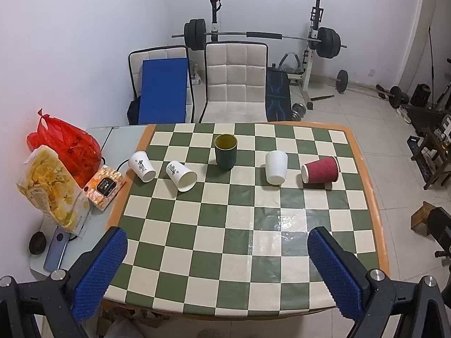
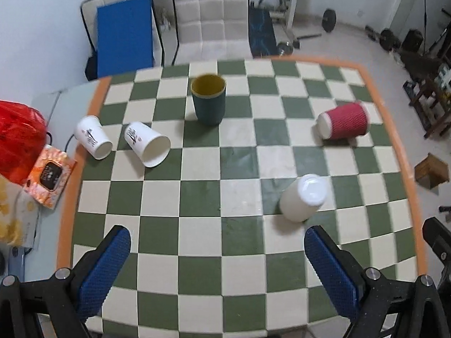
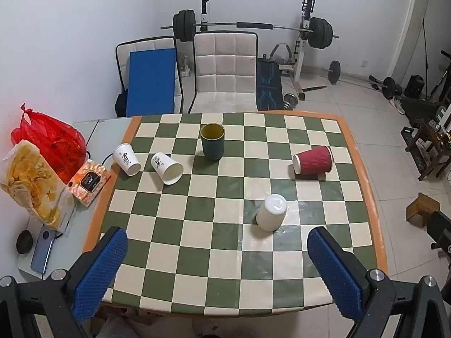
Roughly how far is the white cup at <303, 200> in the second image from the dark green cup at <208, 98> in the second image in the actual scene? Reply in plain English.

In the real scene, the white cup at <303, 200> in the second image and the dark green cup at <208, 98> in the second image are separated by 0.255 metres, point to point.

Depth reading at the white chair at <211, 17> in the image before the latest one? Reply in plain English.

The white chair at <211, 17> in the image before the latest one appears at a camera distance of 1.012 metres.

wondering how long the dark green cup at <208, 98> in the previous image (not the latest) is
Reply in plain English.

The true length of the dark green cup at <208, 98> in the previous image (not the latest), not its pixel size, is 0.114 metres.

